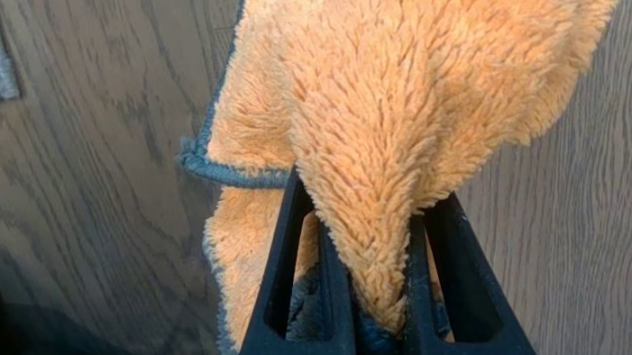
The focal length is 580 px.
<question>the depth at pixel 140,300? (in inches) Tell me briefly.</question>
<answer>The z-distance from the camera to pixel 140,300 is 20.6 inches.</answer>
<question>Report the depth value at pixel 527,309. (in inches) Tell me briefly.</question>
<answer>From the viewpoint of this photo, pixel 527,309 is 19.7 inches away.</answer>
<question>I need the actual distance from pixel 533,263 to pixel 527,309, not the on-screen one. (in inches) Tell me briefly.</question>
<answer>The distance separating pixel 533,263 and pixel 527,309 is roughly 1.8 inches.</answer>
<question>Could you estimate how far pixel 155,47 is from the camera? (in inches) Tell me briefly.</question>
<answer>Relative to the camera, pixel 155,47 sits at a depth of 16.8 inches.</answer>
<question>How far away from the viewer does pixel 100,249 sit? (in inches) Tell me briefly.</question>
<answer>Pixel 100,249 is at a depth of 19.7 inches.</answer>
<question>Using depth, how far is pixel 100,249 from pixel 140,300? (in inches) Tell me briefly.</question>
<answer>The 3D distance between pixel 100,249 and pixel 140,300 comes to 2.4 inches.</answer>
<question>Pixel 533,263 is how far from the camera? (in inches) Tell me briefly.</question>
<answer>The camera sees pixel 533,263 at a depth of 18.9 inches.</answer>
